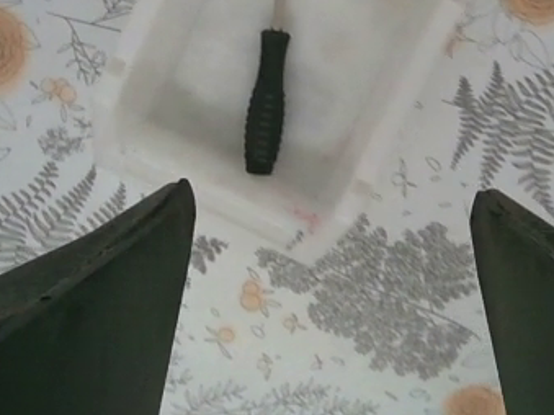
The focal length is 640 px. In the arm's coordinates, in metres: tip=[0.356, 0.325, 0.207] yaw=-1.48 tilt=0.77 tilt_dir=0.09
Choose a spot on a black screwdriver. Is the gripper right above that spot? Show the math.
Black screwdriver: at (267, 102)
Where the gripper would land: (337, 119)
Offset right in the picture ≈ -0.035 m
Offset up in the picture ≈ 0.010 m
Picture right, in the arm's axes = (cos(yaw), sin(yaw)) = (cos(-1.48), sin(-1.48)) = (0.091, -0.996)
Picture up, in the arm's axes = (-sin(yaw), cos(yaw)) = (0.996, 0.091)
Move = offset right × picture right + offset up × picture up = -0.035 × (0.091, -0.996) + 0.010 × (0.996, 0.091) = (0.007, 0.036) m
Goal = tip + move = (0.356, 0.325) + (0.007, 0.036) = (0.363, 0.361) m
Length of the move = √(0.007² + 0.036²) = 0.037 m
Lined up (within 0.02 m)? 0.037 ≥ 0.02, so no
